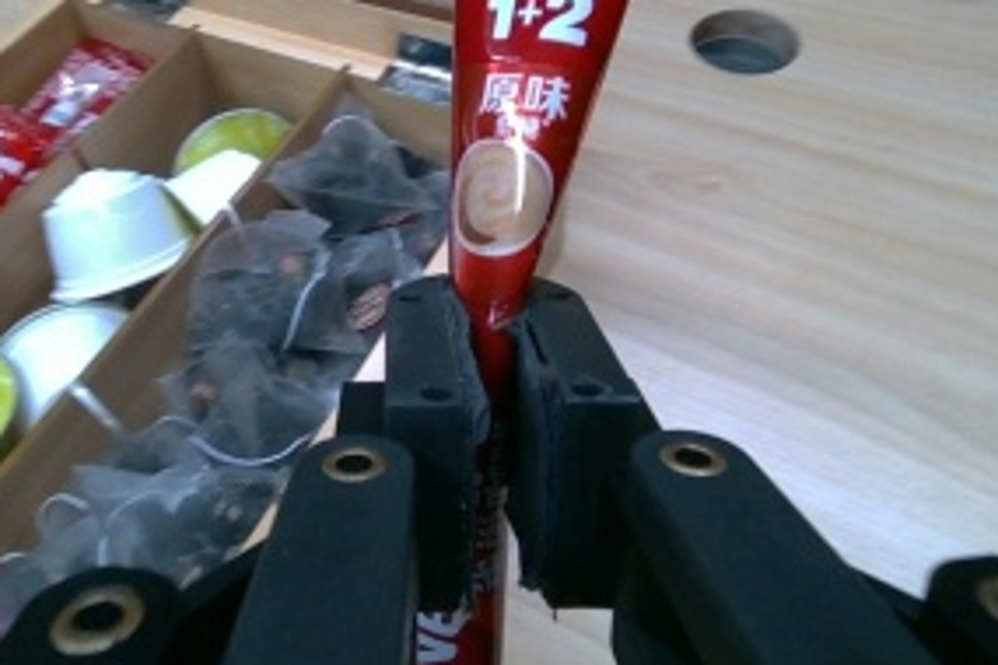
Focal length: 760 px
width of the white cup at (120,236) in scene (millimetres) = 44
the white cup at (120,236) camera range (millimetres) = 242
